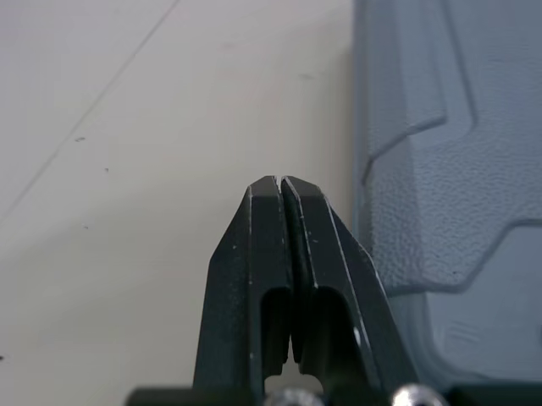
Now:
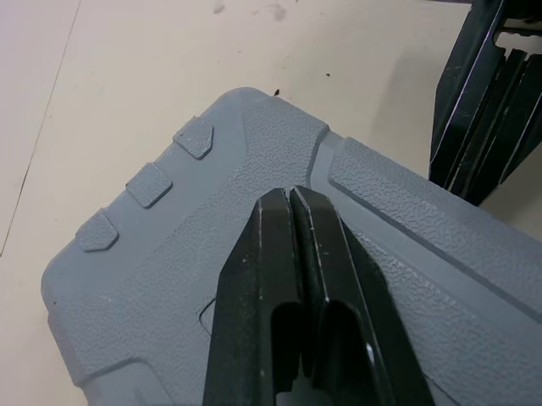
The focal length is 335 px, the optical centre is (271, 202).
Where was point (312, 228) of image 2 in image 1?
on the gripper
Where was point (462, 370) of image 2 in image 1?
out of view
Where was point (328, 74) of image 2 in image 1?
out of view
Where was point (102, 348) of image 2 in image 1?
[373, 65]
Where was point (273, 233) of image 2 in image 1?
on the gripper
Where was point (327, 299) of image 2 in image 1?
on the gripper
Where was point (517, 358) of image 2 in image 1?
out of view
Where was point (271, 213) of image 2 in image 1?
on the gripper
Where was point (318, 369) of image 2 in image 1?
on the gripper
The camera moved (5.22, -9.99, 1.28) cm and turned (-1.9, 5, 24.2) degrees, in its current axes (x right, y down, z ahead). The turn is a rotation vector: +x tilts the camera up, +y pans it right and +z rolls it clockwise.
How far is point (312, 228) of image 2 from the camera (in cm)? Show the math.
Match in image 1: it moves with the camera, so can't triangulate
Depth by eye ≈ 7.3 cm
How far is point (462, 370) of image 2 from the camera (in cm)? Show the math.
Match in image 1: out of view, so can't triangulate
Depth by eye ≈ 7.2 cm
